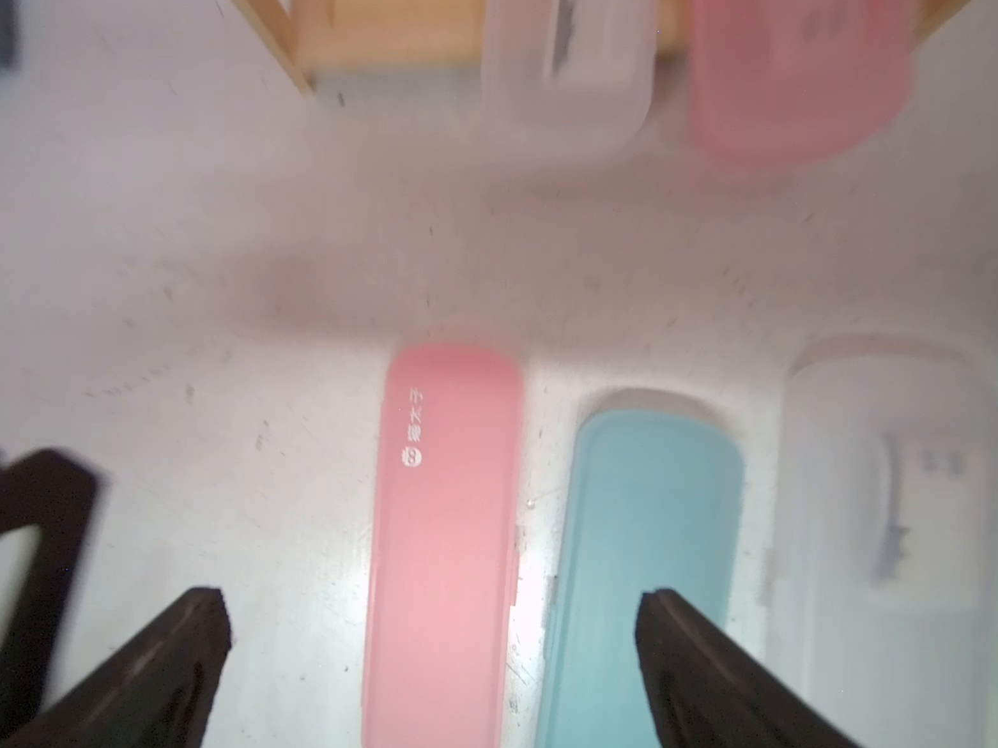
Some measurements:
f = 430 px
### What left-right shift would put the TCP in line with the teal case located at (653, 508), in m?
right 0.105

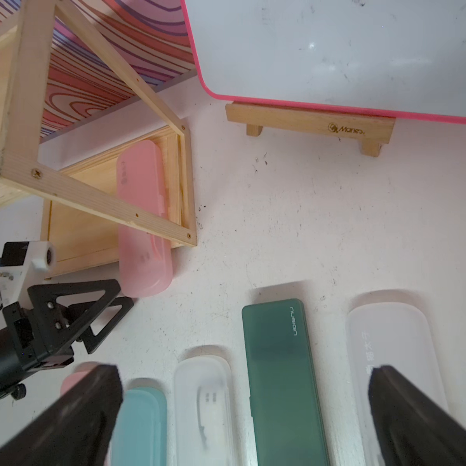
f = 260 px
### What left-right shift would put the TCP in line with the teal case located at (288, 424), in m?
right 0.039

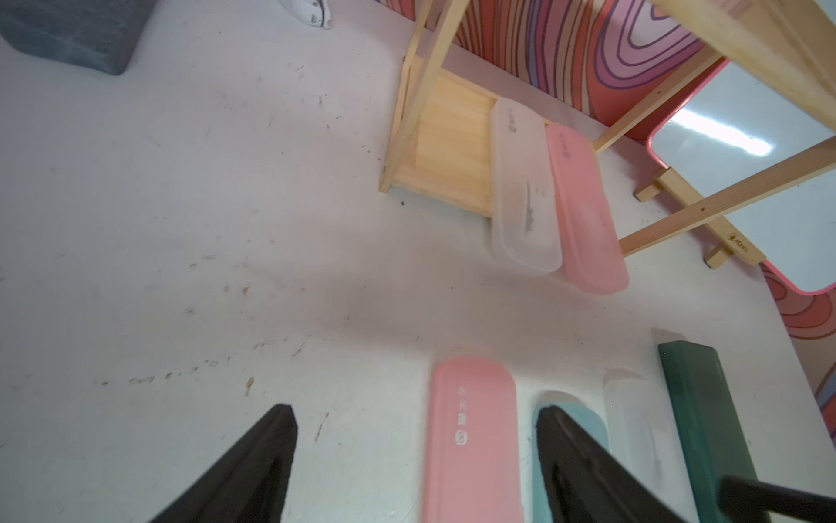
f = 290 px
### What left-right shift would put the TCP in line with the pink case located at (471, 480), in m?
right 0.040

